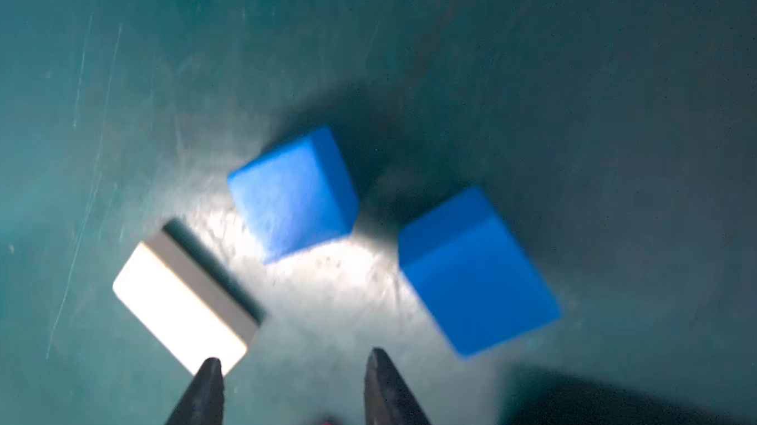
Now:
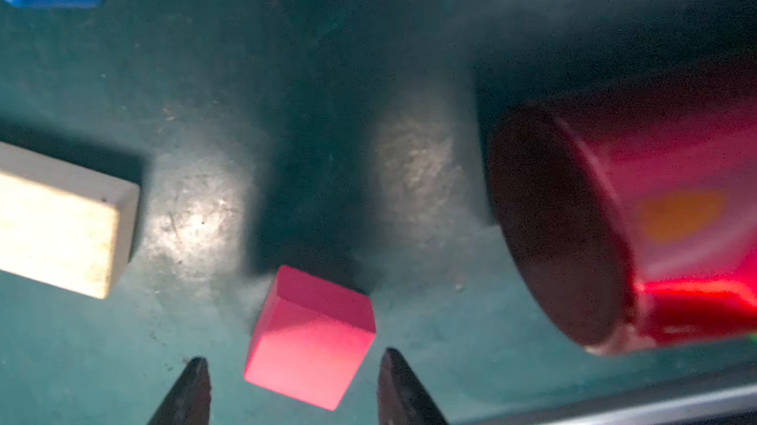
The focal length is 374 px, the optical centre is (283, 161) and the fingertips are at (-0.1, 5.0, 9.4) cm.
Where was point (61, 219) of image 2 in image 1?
[202, 324]
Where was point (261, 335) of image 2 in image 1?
out of view
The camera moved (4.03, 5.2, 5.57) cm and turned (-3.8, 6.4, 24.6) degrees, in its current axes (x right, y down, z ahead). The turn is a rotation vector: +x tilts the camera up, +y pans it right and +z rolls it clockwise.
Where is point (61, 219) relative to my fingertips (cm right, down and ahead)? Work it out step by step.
In image 1: (202, 324)
Lens distortion: small
Without the rotation = (202, 324) rotated by (3.8, -6.4, -24.6) degrees = (232, 326)
Disparity in x = 232 − 61 = 171 px
Pixels from centre = 232 − 283 = -51 px
Depth = (focal length × move right − pixels from centre × move ahead) ÷ disparity = (374 × 4.03 − (-51) × 5.57) ÷ 171 = (1507.22 − (-284.07)) ÷ 171 = 1791.29 ÷ 171 = 10.5 cm
Right of the camera = (x − centre x) × depth ÷ focal length = (61 − 283) × 10.5 ÷ 374 = -6.2 cm
Down from the camera = (y − centre y) × depth ÷ focal length = (219 − 161) × 10.5 ÷ 374 = 1.6 cm
Offset = (right, down, depth) − fingertips = (-6.2, 1.6, 10.5) − (-0.1, 5.0, 9.4) = (-6.1, -3.4, 1.1) cm
If I closed now, would that point be between the fingertips? no
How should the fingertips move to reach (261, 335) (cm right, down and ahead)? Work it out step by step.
In image 1: out of view, so can't triangulate
Depth by eye ≈ 10.7 cm
Right of the camera ≈ -0.6 cm
Down from the camera ≈ 4.7 cm
Offset = (right, down, depth) − fingertips = (-0.6, 4.7, 10.7) − (-0.1, 5.0, 9.4) = (-0.5, -0.3, 1.3) cm
If I closed now, would that point be between the fingertips? maybe
